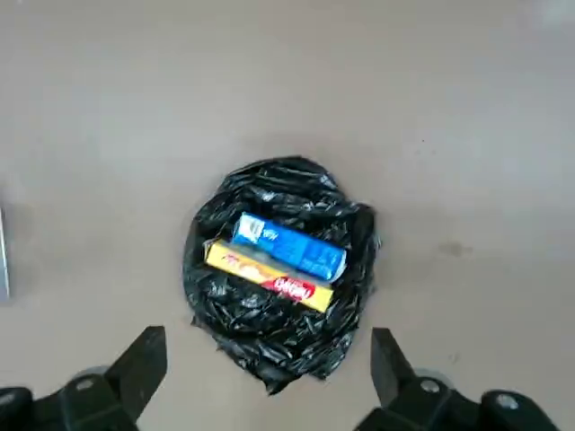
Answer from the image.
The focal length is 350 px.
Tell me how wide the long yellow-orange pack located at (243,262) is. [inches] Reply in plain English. The real width of the long yellow-orange pack located at (243,262) is roughly 1.7in.
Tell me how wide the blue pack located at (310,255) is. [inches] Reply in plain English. The real width of the blue pack located at (310,255) is roughly 2.0in.
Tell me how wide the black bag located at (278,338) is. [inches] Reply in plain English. The real width of the black bag located at (278,338) is roughly 12.8in.
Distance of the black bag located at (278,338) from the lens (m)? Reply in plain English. Seen from the camera, the black bag located at (278,338) lies at a depth of 0.622m.
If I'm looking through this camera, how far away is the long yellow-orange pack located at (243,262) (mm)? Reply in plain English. Measured from the camera, the long yellow-orange pack located at (243,262) is 527mm away.
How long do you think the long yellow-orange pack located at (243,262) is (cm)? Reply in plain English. From one end to the other, the long yellow-orange pack located at (243,262) is roughly 20.6cm.
